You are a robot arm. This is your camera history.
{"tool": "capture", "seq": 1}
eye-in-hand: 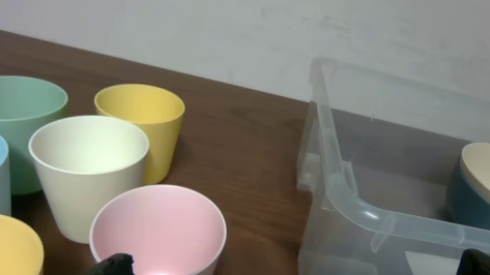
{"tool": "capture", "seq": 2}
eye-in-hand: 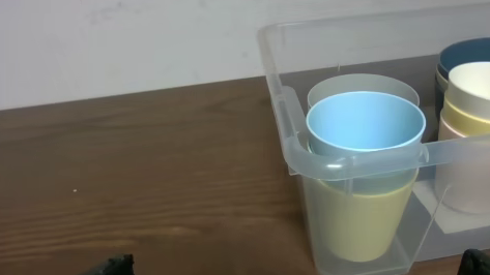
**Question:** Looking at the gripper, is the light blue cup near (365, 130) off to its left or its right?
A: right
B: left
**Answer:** A

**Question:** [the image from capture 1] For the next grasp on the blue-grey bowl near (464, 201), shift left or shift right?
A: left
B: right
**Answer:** B

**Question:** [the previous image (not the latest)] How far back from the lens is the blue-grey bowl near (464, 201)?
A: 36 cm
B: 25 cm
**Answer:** A

